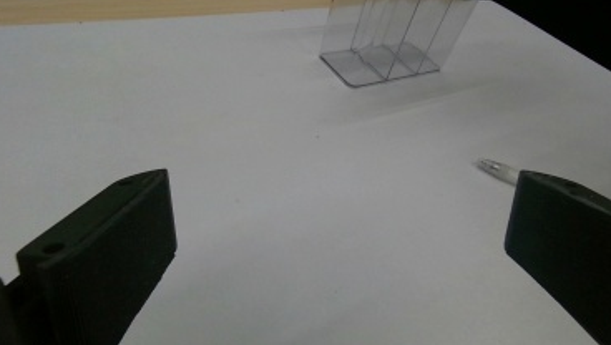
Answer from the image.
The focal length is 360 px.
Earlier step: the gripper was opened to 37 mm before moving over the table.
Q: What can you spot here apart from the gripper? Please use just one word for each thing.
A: Holder, pen, table.
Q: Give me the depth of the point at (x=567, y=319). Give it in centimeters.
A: 20.9 centimeters
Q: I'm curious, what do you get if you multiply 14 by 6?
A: Multiplying 14 by 6 gives 84.
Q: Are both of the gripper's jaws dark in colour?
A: Yes, both jaws are black or nearly black.
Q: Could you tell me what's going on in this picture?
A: Two dark gripper jaws reach in from the left and right over a mostly bare white surface. A clear plastic holder with dividers stands near the top, and a pale, pen-like object pokes out from behind the right jaw.
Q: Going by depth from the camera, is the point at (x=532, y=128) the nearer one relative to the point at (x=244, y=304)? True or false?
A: false
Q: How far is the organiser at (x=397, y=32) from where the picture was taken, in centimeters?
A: 33.1 centimeters
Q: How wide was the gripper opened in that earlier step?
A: The gripper was opened to 37 mm.
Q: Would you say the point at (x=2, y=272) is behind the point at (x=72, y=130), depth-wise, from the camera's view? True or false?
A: false
